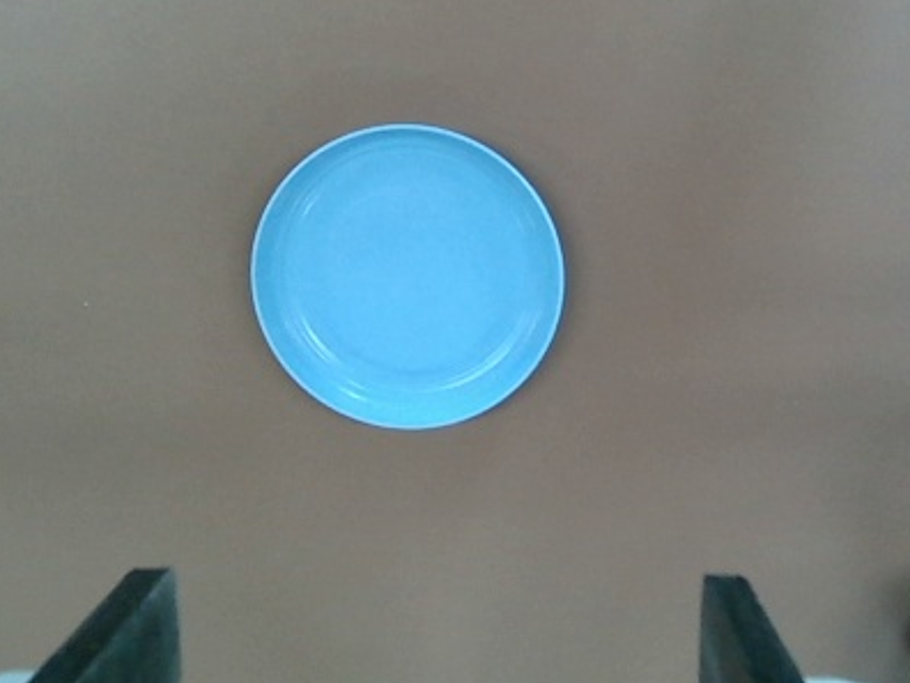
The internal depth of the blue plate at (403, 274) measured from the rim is 1 cm.
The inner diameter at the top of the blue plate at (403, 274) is 18 cm.
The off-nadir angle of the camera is 17°.
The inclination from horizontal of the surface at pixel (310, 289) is 8°.
